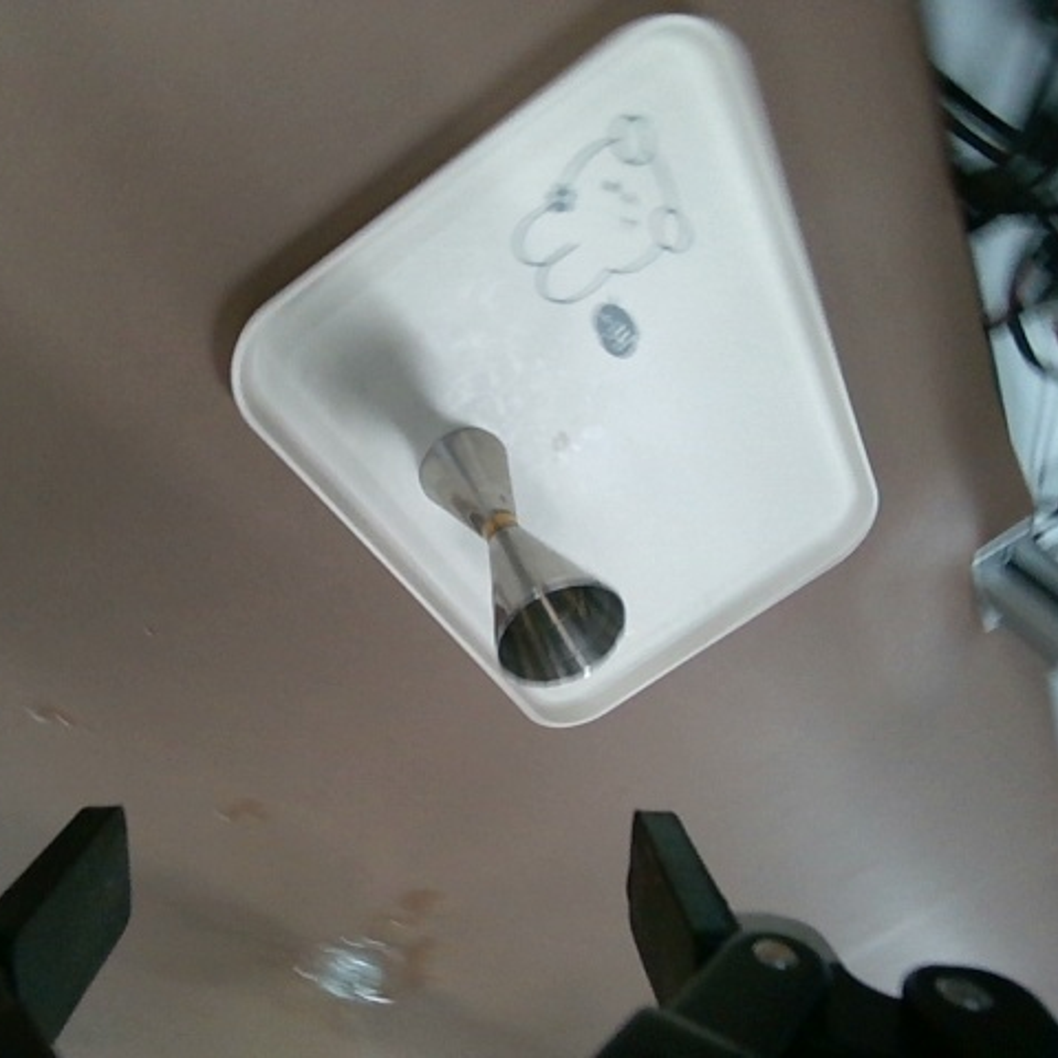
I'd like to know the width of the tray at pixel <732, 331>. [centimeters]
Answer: 22.8
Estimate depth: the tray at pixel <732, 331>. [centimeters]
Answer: 38.0
